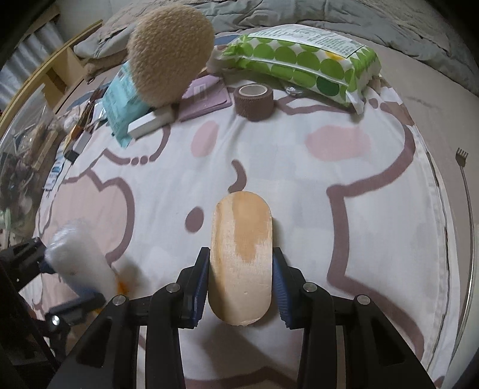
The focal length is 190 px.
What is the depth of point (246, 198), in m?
0.12
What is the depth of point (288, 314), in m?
0.07
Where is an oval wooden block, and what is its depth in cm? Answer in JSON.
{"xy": [242, 238], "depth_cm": 10.8}
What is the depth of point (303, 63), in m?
0.14
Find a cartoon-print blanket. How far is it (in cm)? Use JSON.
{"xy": [353, 192], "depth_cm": 12.1}
